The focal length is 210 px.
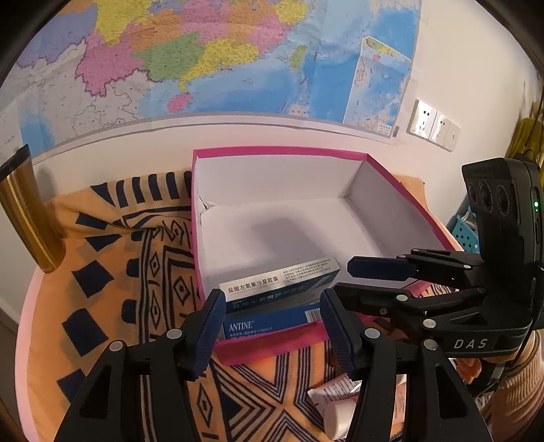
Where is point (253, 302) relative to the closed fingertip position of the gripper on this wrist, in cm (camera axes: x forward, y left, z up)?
(3.9, 1.5, -1.9)

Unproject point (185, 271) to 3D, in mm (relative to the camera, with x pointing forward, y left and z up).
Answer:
(238, 106, -40)

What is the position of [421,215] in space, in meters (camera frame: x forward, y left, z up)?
(0.233, -0.204, 0.032)

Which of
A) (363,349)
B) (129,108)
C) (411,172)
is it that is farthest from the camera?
(411,172)

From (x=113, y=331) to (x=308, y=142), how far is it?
0.39 meters

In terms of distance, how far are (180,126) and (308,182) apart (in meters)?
0.22

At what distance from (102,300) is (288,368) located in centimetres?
22.7

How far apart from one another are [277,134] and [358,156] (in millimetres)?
139

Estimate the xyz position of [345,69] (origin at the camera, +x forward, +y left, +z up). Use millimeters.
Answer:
(235, -115, 264)

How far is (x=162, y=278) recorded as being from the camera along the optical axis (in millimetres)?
224

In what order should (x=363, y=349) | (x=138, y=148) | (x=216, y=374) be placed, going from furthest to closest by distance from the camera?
1. (x=138, y=148)
2. (x=216, y=374)
3. (x=363, y=349)

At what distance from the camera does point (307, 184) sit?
13.01 inches

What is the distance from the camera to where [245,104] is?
252mm

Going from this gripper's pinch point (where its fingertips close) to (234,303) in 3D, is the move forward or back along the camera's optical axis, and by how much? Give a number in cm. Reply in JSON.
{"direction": "forward", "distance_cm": 2.8}

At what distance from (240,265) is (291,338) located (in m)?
0.14

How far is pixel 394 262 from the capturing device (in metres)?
0.14

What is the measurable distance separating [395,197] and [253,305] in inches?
10.09

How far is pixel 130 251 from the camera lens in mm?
243

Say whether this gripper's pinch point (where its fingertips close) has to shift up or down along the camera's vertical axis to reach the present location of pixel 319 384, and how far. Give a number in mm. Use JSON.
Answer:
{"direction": "down", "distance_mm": 108}

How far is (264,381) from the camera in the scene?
0.16m

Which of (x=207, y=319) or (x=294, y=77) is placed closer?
(x=207, y=319)

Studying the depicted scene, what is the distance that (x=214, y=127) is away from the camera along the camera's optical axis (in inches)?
10.48

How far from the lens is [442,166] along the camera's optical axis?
17.02 inches

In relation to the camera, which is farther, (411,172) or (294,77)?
(411,172)

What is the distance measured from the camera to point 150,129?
23.5 cm

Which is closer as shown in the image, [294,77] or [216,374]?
[216,374]

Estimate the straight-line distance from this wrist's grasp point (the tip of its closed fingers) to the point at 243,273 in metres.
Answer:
0.12
